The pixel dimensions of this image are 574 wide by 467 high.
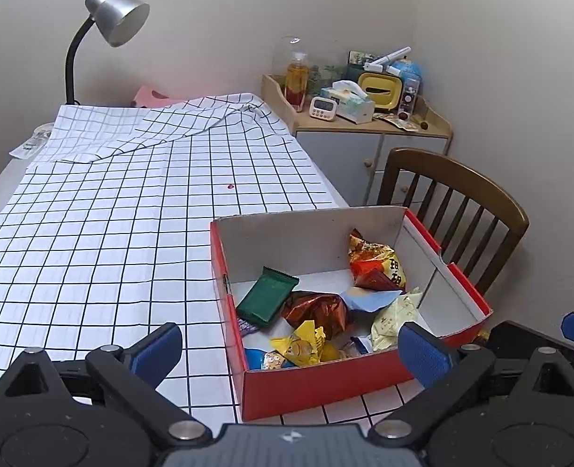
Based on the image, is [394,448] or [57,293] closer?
[394,448]

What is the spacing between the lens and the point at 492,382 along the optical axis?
0.258 ft

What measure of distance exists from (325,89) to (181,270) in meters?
0.818

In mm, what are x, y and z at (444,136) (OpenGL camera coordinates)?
(554, 344, -1117)

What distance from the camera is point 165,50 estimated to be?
984 millimetres

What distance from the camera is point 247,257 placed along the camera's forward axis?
0.461m

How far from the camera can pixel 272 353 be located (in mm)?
347

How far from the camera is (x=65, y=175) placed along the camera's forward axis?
666 millimetres

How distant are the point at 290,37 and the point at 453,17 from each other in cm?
59.6

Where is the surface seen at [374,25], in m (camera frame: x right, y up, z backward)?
(0.326, 0.782, -1.125)

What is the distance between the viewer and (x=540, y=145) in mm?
782

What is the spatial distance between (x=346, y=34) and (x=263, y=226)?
1.021 metres

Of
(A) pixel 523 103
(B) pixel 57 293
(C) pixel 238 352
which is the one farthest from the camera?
(A) pixel 523 103

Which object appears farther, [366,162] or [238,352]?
[366,162]

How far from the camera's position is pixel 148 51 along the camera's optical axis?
3.175ft

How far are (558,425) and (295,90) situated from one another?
1063 millimetres

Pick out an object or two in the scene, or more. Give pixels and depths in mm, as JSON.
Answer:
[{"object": "silver desk lamp", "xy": [116, 18], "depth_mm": 646}, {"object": "green bar", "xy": [267, 297], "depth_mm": 437}, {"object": "orange-gold packet", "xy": [372, 261], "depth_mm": 459}, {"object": "shiny red-brown wrapper", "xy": [318, 311], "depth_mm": 397}, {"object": "cluttered grey cabinet", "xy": [335, 157], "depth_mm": 1028}, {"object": "wooden chair", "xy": [458, 206], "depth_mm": 976}]

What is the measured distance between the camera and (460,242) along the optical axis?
0.958 m
